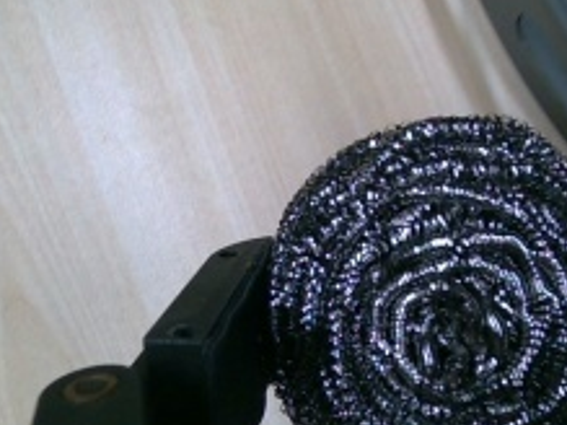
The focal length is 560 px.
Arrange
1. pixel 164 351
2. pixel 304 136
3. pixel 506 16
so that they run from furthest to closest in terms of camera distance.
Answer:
pixel 304 136
pixel 506 16
pixel 164 351

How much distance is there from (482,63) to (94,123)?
119 mm

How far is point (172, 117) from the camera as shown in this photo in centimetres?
17.9

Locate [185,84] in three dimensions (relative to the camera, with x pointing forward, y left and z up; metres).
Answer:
(0.179, 0.029, 0.039)

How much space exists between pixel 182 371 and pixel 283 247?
0.068ft

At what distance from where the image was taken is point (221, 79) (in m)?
0.177

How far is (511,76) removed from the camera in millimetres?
160

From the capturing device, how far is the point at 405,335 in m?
0.066

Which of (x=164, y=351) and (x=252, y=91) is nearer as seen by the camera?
(x=164, y=351)

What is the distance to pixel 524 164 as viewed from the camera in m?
0.067

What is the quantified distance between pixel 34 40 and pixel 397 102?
11.3 cm

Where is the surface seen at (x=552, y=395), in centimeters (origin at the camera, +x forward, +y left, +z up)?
(6.3, -3.2, -2.2)

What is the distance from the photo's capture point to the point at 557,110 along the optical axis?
0.149 meters

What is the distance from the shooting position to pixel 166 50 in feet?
0.593

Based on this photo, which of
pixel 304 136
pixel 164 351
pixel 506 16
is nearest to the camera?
pixel 164 351

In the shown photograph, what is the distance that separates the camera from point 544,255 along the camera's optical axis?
0.208ft

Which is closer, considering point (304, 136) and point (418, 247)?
point (418, 247)

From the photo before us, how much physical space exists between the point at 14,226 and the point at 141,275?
42 mm

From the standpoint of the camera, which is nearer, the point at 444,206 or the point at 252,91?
the point at 444,206

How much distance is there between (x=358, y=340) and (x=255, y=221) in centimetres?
10.6

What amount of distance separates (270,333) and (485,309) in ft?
0.094

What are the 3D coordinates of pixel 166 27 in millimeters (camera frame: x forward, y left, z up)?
(181, 34, 56)

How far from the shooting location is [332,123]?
0.169 metres
